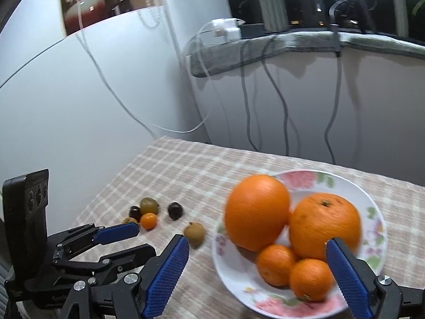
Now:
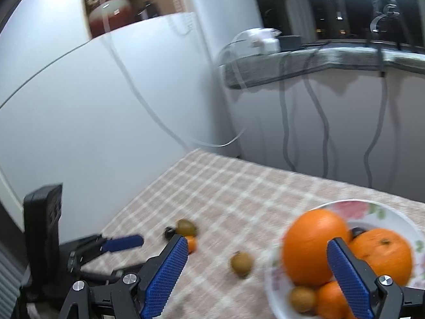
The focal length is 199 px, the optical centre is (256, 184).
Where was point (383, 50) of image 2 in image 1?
[340, 32]
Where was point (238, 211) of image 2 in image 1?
[196, 188]
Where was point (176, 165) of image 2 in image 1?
[144, 152]
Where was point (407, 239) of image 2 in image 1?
[356, 205]
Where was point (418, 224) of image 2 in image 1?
[374, 194]
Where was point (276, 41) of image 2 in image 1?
[238, 29]
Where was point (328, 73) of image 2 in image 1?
[286, 56]
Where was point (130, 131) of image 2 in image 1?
[101, 121]
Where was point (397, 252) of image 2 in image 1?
[339, 214]
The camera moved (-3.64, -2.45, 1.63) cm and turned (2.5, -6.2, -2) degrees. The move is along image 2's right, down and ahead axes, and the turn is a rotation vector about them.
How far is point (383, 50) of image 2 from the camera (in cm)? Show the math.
In image 1: (340, 32)
Lens distortion: too large to triangulate
Depth by eye ≈ 24.8 cm
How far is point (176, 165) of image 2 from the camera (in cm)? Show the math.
In image 1: (144, 152)
Lens distortion: too large to triangulate
Depth by eye ≈ 47.7 cm
